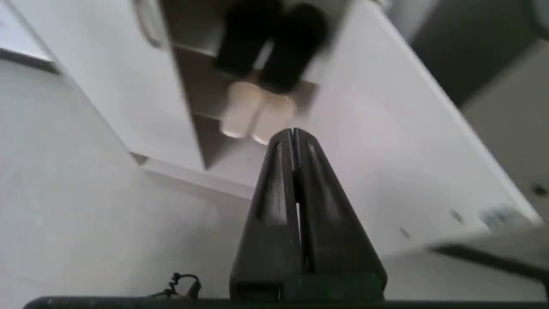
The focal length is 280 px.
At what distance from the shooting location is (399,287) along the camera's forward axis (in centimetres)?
80.4

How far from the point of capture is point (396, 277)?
81.6cm

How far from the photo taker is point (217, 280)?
0.772 metres

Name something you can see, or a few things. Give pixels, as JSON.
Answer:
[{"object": "white slippers", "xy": [256, 108]}, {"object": "open door", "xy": [403, 147]}]
